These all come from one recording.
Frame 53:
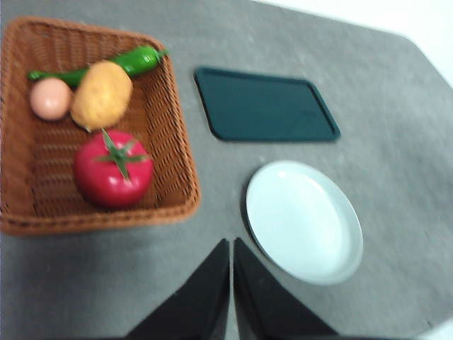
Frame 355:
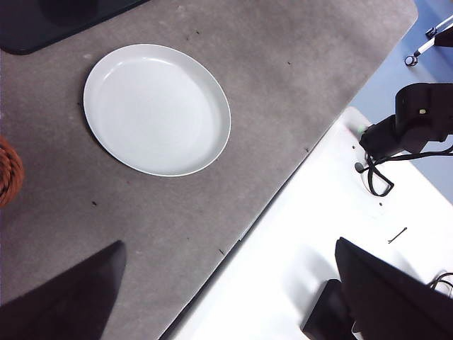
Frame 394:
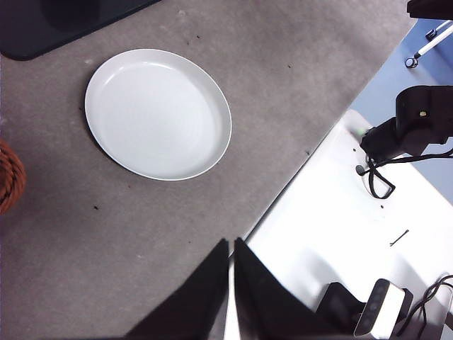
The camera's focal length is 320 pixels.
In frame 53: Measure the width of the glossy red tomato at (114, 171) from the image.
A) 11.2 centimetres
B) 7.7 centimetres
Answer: B
